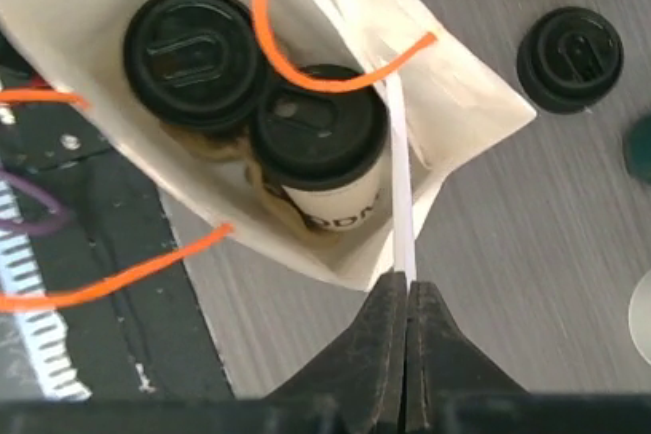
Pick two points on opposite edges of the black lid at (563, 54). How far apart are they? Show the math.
True span ≈ 8.5 cm
Endpoints: (534, 25), (604, 95)
Span in the image = √((604 − 534)² + (95 − 25)²) = 99 px
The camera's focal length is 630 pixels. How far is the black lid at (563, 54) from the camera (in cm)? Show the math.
Distance = focal length × true span ÷ span in the image = 630 × 8.5 ÷ 99 = 54.1 cm
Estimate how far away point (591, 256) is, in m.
0.571
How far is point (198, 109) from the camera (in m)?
0.369
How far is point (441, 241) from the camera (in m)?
0.543
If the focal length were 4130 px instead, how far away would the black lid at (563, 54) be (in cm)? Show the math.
Distance = focal length × true span ÷ span in the image = 4130 × 8.5 ÷ 99 = 354.6 cm
